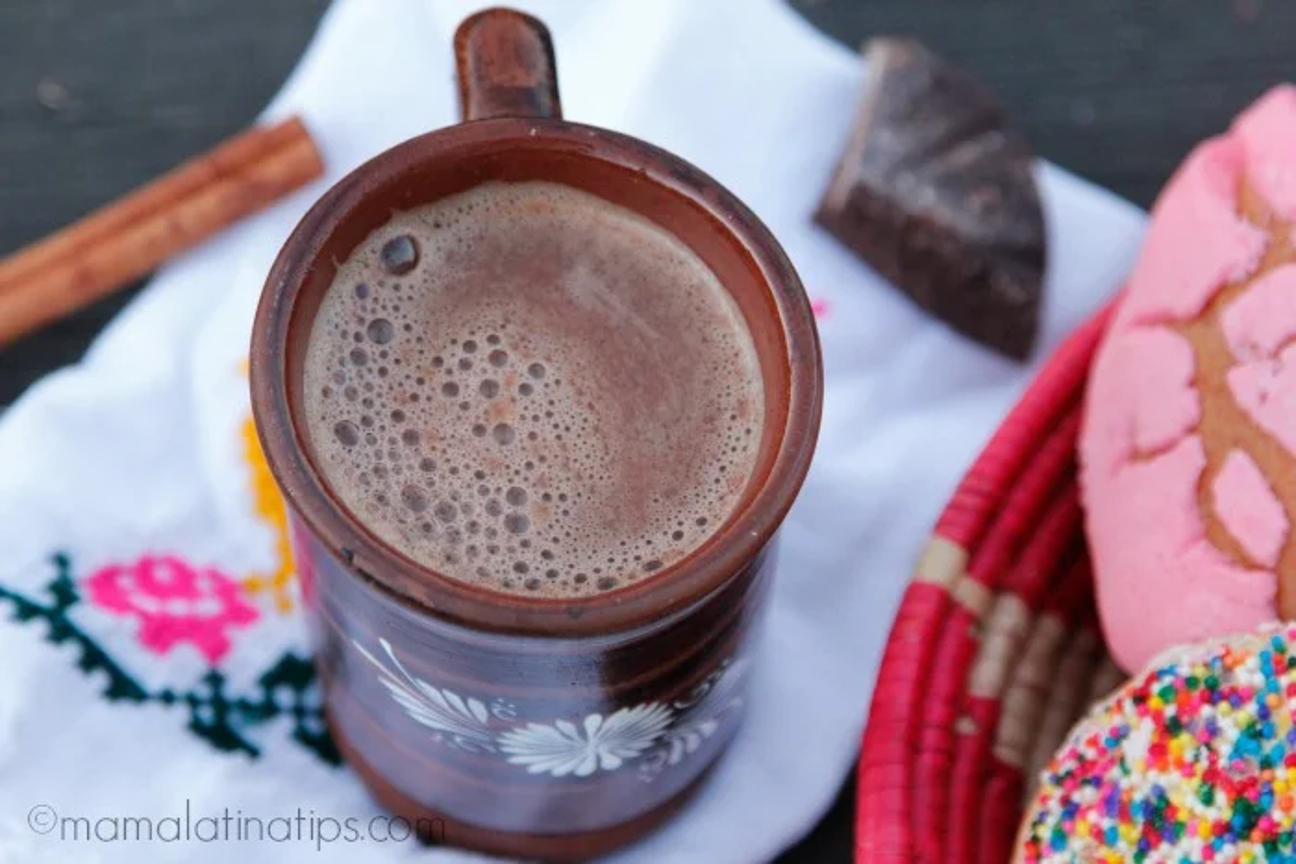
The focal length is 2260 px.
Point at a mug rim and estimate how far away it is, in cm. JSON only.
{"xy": [473, 596], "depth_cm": 30.7}
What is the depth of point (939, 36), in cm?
48.7
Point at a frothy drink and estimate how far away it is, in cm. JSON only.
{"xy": [532, 391], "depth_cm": 34.5}
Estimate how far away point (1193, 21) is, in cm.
48.7
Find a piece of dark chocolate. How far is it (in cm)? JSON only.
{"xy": [941, 198], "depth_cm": 42.6}
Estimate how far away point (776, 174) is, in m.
0.45
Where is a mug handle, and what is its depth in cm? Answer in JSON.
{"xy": [506, 67], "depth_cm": 34.2}
